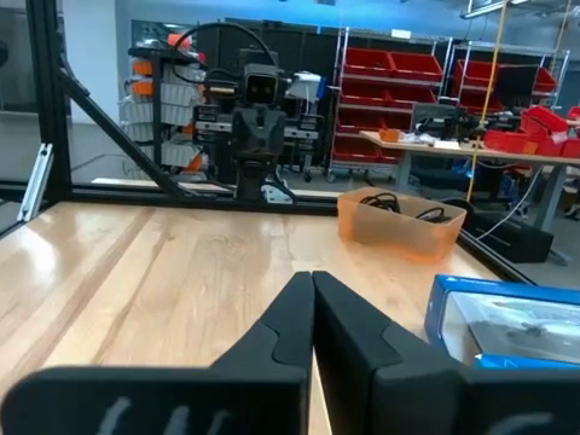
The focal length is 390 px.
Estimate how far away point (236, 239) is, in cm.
62.0
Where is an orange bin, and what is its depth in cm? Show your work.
Position in the image: (410, 237)
Edges: (339, 209), (456, 239)
Apparent span = sqrt((456 - 339)^2 + (239 - 209)^2) = 121 px
True span ≈ 19.1 cm
Depth = focal length * true span / apparent span = 390 * 19.1 / 121 = 61.6 cm
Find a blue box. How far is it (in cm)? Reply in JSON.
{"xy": [504, 325], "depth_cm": 32.4}
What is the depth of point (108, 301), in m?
0.427
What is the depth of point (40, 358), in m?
0.335
